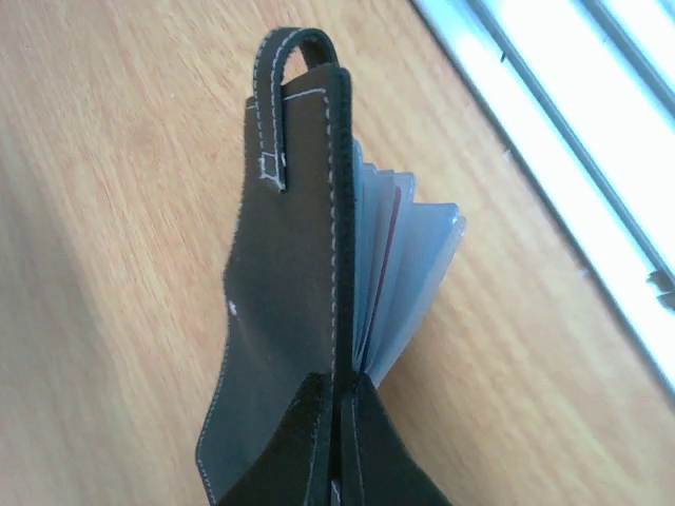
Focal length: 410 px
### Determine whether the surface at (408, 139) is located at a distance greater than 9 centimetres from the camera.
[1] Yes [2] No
1

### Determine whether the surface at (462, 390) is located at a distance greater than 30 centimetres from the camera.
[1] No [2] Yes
1

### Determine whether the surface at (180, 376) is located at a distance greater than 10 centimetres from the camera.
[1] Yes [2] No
1

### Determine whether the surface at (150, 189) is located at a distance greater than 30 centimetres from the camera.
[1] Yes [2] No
2

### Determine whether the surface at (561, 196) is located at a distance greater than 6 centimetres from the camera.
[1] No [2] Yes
2

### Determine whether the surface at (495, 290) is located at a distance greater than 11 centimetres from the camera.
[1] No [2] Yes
2

